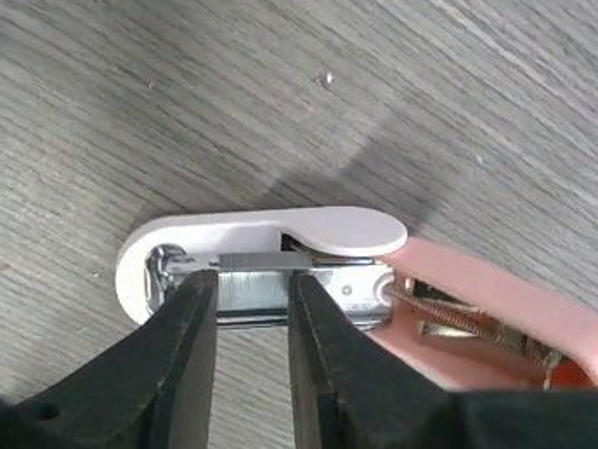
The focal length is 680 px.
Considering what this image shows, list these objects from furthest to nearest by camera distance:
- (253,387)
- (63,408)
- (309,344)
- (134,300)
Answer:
(253,387) > (134,300) > (309,344) > (63,408)

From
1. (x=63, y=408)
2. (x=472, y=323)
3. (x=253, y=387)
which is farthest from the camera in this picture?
(x=253, y=387)

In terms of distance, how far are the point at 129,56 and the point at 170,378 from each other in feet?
0.277

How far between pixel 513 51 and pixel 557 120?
2.2 centimetres

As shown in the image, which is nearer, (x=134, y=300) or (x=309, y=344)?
(x=309, y=344)

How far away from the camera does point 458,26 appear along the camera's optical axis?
159mm

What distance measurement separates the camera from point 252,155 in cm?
16.1

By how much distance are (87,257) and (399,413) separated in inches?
4.23

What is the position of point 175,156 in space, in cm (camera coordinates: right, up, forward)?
(-2.9, 1.6, 15.8)

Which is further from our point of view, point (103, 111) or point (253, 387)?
point (253, 387)

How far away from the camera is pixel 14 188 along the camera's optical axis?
0.153 meters

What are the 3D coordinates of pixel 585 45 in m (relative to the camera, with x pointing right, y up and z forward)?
(0.069, 0.043, 0.167)

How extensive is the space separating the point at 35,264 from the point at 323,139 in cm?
7.5

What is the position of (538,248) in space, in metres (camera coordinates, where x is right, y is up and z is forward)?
(0.064, -0.006, 0.186)

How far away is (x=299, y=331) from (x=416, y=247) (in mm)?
50

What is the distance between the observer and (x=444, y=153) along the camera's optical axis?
17.1 cm

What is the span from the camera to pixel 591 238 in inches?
7.42

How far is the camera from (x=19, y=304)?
0.536 feet

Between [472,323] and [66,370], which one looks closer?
[472,323]

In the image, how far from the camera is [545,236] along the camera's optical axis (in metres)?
0.185

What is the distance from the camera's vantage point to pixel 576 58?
0.551 feet

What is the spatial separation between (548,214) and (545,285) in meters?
0.021

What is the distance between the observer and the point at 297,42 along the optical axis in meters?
0.153
